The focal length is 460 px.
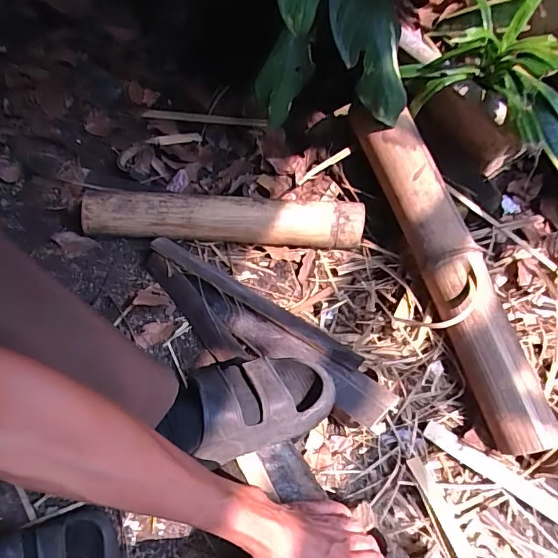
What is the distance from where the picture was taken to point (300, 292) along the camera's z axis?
0.735 meters

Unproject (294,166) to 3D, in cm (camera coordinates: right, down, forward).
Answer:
(2.2, -19.5, 85.7)

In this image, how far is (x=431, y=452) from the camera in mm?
619

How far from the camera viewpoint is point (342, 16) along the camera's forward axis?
676 millimetres

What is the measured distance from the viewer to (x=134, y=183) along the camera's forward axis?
0.821 metres

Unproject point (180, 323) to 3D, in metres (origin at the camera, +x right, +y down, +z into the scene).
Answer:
(-0.147, 0.067, 0.663)

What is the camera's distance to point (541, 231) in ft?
2.821

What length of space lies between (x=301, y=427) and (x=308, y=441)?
0.126 metres

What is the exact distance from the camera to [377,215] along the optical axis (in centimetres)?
76.2

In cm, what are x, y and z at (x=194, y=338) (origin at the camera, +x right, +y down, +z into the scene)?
(-12.5, 8.8, 66.0)

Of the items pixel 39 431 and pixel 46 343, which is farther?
pixel 46 343

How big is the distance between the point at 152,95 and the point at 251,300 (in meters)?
0.569

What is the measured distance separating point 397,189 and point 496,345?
0.259m

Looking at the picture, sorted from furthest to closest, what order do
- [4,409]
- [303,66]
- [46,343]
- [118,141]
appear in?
[118,141], [303,66], [46,343], [4,409]

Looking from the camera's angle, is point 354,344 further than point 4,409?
Yes

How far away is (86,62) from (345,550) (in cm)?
109.6

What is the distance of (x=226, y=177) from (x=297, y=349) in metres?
0.398

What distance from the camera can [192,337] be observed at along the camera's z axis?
0.659 metres

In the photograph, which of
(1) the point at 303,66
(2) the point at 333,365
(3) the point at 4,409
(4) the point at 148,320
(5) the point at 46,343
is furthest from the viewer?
(1) the point at 303,66

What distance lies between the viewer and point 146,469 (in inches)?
11.88

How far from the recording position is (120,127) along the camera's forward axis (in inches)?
36.96

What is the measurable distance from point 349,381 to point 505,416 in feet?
0.662
